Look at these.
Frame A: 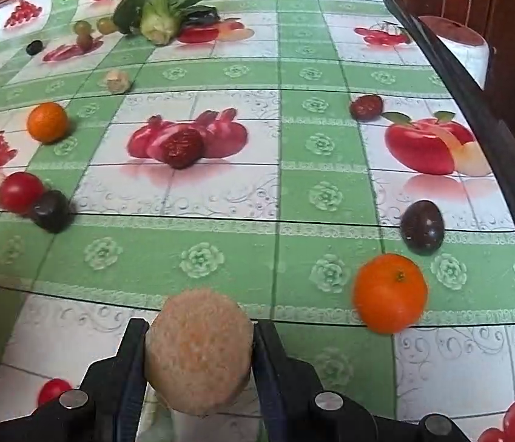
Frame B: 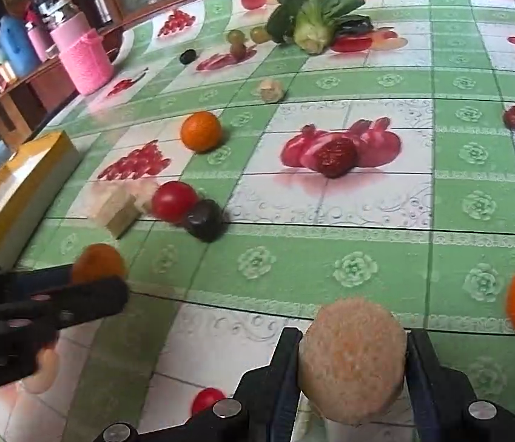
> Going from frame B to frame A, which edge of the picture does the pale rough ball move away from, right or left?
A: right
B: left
A
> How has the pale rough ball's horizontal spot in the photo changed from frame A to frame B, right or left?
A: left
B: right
B
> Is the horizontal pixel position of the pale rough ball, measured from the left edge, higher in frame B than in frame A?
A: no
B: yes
B
